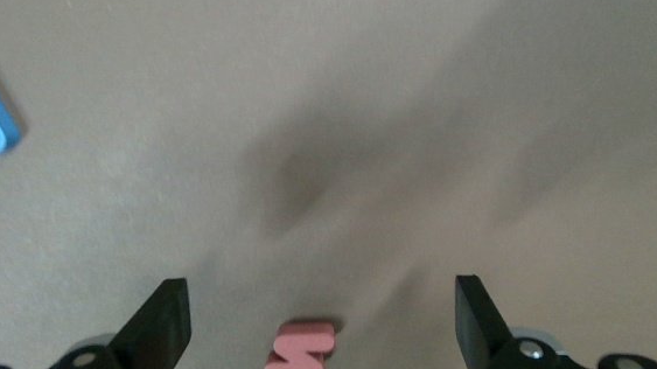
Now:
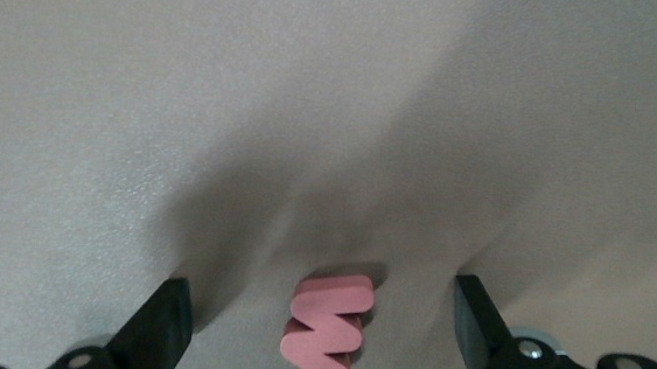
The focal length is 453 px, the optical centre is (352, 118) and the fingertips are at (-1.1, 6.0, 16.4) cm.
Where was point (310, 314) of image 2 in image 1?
[286, 350]
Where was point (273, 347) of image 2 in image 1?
out of view
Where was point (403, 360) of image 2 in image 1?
out of view
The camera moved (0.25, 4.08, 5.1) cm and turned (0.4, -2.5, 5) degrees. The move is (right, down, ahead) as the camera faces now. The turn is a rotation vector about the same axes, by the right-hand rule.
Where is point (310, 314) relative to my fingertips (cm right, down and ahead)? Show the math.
Same point in image 1: (286, 350)
Lens distortion: small
Without the rotation = (286, 350) rotated by (-0.4, 2.5, -5) degrees = (326, 357)
Parallax in y = 357 - 314 = 43 px
Pixels from centre = 357 - 118 = 239 px
Depth = (focal length × move down - pixels from centre × move ahead) / parallax = (453 × 4.08 - 239 × 5.1) / 43 = (1848.24 - 1218.9) / 43 = 629.34 / 43 = 14.6 cm
Right of the camera = (x - centre x) × depth / focal length = (310 - 352) × 14.6 / 453 = -1.4 cm
Down from the camera = (y - centre y) × depth / focal length = (314 - 118) × 14.6 / 453 = 6.3 cm
From the fingertips = (right, down, depth) - fingertips = (-1.4, 6.3, 14.6) - (-1.1, 6.0, 16.4) = (-0.3, 0.3, -1.8) cm
Would closing now pinch that exact spot? yes
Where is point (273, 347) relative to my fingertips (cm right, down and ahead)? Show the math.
Same point in image 1: out of view, so can't triangulate
Depth ≈ 14.8 cm
Right of the camera = (x - centre x) × depth / focal length = (273 - 352) × 14.8 / 453 = -2.6 cm
Down from the camera = (y - centre y) × depth / focal length = (347 - 118) × 14.8 / 453 = 7.5 cm
From the fingertips = (right, down, depth) - fingertips = (-2.6, 7.5, 14.8) - (-1.1, 6.0, 16.4) = (-1.5, 1.5, -1.6) cm
Would closing now pinch that exact spot? maybe
